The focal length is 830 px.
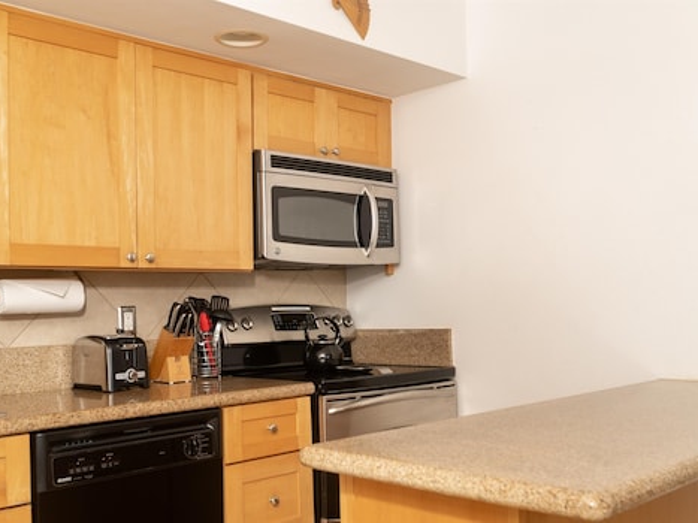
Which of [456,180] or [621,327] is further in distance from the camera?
[456,180]

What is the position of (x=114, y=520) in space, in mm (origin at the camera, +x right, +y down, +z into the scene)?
(-647, 715, 2274)

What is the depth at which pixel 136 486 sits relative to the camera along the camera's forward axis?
2.34 m

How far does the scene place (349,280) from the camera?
3901 mm

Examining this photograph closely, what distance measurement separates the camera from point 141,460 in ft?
7.75

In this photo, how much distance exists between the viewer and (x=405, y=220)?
3.65 m

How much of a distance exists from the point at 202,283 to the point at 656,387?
1739 millimetres

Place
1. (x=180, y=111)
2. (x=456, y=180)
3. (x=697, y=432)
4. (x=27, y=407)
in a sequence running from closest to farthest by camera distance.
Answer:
(x=697, y=432) → (x=27, y=407) → (x=180, y=111) → (x=456, y=180)

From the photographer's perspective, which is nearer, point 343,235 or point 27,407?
point 27,407

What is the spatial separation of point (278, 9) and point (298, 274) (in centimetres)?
135

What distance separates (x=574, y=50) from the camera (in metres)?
3.07

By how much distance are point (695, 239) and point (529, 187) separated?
66 centimetres

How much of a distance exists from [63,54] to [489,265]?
176 centimetres

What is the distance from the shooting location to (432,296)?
3.52 meters

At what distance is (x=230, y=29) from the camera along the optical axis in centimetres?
276

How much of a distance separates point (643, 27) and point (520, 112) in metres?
0.54

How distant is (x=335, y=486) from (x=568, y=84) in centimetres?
168

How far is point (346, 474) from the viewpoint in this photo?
60.5 inches

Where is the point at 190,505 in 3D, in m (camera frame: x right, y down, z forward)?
(-0.48, 0.73, 2.48)

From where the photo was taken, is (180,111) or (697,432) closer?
(697,432)

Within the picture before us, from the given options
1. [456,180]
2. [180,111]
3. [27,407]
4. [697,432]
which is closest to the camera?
[697,432]

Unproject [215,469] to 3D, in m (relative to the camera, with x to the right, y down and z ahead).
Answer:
(-0.41, 0.65, 2.57)

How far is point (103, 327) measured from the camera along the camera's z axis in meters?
3.01
